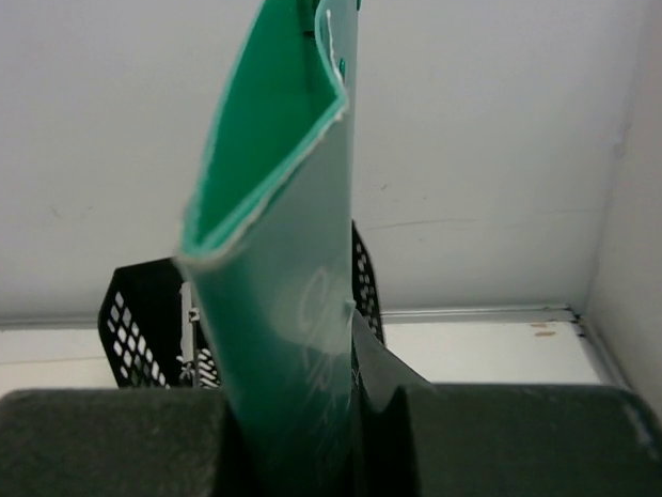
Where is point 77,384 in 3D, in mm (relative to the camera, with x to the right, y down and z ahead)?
(-273, 146, 448)

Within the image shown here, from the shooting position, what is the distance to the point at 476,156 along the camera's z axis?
58.0cm

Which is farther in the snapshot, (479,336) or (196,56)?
(479,336)

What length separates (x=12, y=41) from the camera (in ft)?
1.823

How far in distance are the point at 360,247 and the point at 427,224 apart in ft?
0.827

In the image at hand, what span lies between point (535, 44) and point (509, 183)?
0.180 meters

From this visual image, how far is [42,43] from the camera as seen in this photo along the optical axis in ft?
1.814

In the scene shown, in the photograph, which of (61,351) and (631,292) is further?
(61,351)

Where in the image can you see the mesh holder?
(147,325)

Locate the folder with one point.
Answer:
(286, 261)

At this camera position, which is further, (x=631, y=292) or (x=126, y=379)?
(x=631, y=292)

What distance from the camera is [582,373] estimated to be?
0.563 metres

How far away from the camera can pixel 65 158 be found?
0.646 m

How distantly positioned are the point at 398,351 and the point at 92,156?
0.554 metres

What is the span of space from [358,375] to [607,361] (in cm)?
63.2

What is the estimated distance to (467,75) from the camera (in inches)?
20.70

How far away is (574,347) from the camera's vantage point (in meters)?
0.600

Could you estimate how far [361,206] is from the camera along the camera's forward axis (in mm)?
641

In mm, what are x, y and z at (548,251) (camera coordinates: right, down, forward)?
(338, 5, 648)
